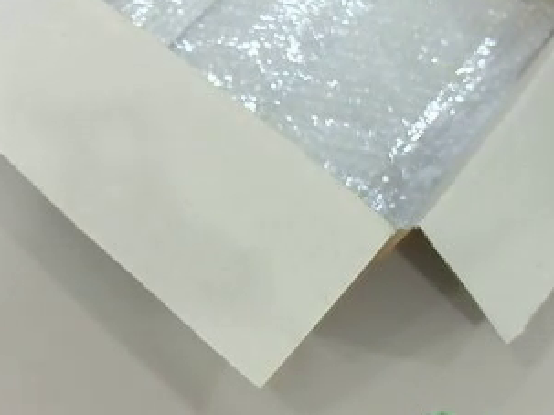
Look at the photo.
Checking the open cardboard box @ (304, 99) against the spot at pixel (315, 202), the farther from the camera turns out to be the open cardboard box @ (304, 99).
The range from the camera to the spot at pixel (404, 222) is 44 cm.
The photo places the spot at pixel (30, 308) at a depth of 46 cm.
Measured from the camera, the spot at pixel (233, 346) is 40 cm away.
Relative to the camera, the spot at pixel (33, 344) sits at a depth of 46 cm.
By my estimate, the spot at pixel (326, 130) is 48 cm from the camera.
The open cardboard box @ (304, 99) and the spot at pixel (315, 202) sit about 13 cm from each other.
